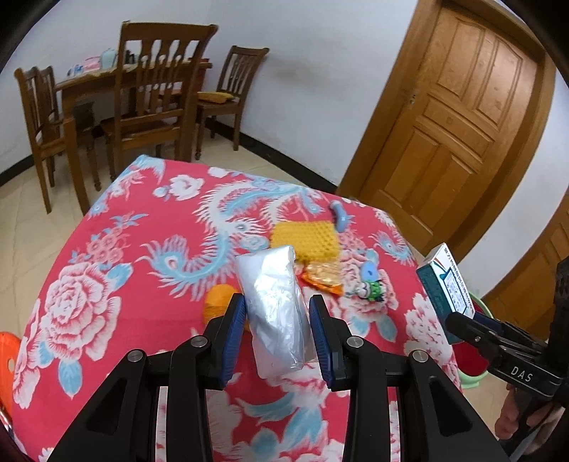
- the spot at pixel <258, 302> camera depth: 0.113 m
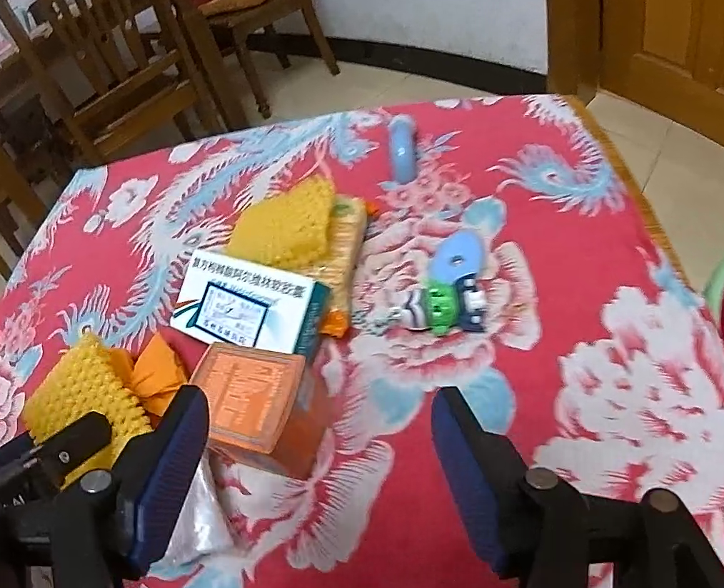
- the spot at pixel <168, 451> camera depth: 0.086 m
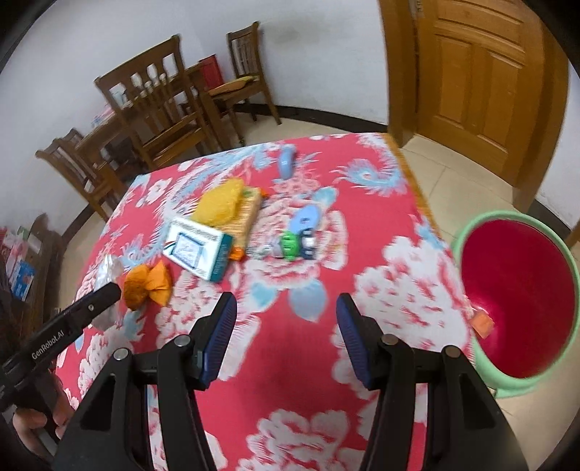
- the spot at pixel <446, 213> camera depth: 0.835 m
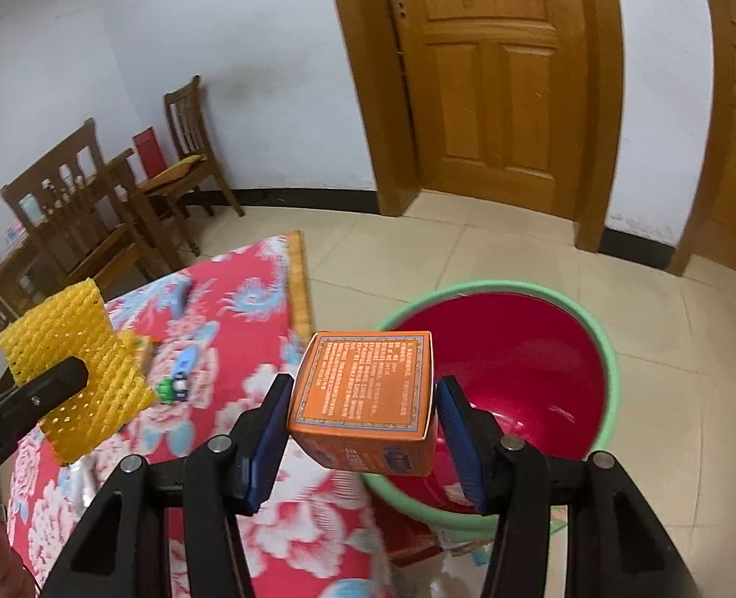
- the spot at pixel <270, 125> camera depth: 1.386 m
